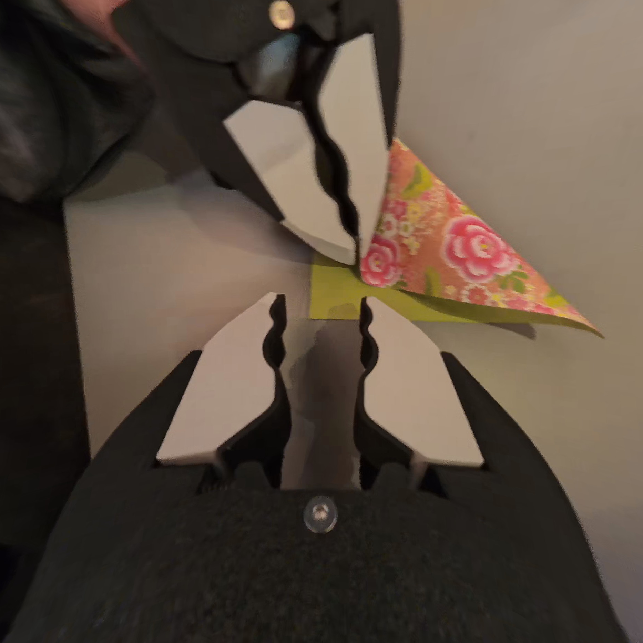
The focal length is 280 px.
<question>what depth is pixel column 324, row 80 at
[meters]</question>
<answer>That's 0.101 m.</answer>
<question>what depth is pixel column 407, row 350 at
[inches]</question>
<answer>3.6 in or so.</answer>
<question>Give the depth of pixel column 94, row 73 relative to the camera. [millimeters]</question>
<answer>Roughly 157 mm.</answer>
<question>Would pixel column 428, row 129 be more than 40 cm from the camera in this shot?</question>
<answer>No</answer>
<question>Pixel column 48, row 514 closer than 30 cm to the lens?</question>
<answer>Yes</answer>
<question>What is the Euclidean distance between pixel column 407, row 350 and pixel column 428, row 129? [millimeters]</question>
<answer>The distance is about 167 mm.</answer>
